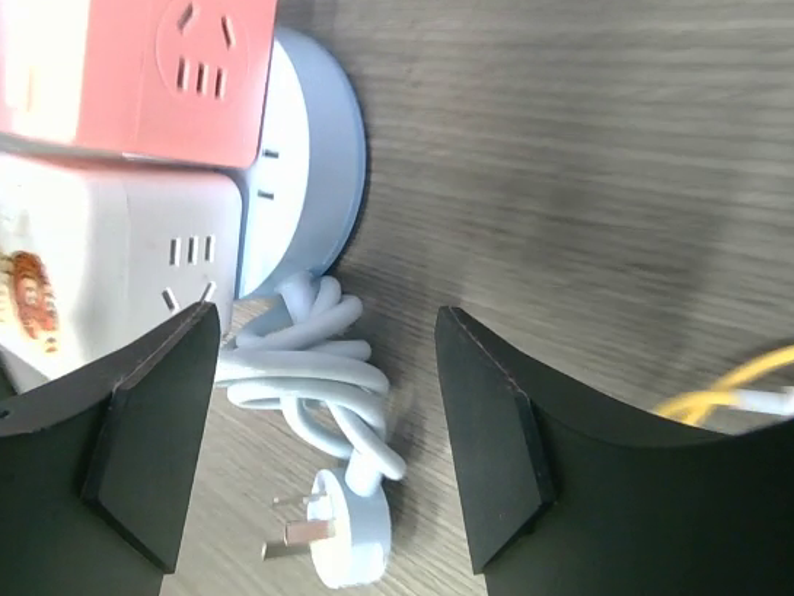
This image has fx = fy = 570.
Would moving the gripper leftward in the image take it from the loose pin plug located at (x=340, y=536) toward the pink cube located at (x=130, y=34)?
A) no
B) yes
B
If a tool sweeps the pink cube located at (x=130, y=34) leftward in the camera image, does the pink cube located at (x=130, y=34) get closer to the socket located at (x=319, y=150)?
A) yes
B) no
B
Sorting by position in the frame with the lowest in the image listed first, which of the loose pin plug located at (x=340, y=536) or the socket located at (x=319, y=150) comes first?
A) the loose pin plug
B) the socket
A
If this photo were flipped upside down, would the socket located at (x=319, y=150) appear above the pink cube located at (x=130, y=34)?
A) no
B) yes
B
